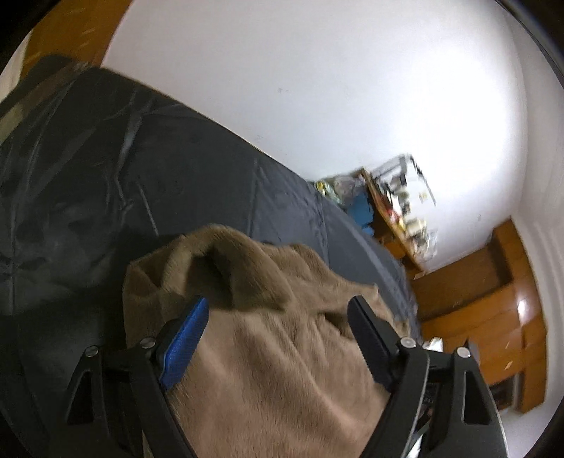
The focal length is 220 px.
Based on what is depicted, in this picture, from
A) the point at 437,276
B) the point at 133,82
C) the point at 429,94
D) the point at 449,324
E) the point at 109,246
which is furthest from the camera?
the point at 437,276

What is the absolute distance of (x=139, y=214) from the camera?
5.67 inches

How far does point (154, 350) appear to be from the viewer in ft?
0.216

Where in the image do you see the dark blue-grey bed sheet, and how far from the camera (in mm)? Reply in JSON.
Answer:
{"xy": [141, 176], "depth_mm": 154}

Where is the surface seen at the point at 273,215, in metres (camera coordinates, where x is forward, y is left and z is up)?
(0.258, 0.005, 0.029)

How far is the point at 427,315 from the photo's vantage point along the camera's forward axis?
3.301 metres

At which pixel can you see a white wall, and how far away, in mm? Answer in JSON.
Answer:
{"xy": [317, 88], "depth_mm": 1153}

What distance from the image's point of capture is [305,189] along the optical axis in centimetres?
34.7

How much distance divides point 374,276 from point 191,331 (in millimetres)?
400

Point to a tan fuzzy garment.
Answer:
[268,352]

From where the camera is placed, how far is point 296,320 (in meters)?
0.181

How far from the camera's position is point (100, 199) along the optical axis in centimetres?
12.2

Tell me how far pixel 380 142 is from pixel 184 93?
1537 mm

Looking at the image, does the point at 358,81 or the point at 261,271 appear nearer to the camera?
the point at 261,271

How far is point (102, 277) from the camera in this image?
0.106m

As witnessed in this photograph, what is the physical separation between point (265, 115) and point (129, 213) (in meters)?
1.465

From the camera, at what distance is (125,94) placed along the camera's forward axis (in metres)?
0.158

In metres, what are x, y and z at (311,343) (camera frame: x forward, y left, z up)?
(0.180, -0.031, -0.096)

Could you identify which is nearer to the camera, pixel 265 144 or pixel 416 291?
pixel 265 144

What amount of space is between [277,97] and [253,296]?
4.783ft

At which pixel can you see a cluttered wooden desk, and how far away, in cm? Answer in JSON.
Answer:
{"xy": [398, 218], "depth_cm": 176.3}
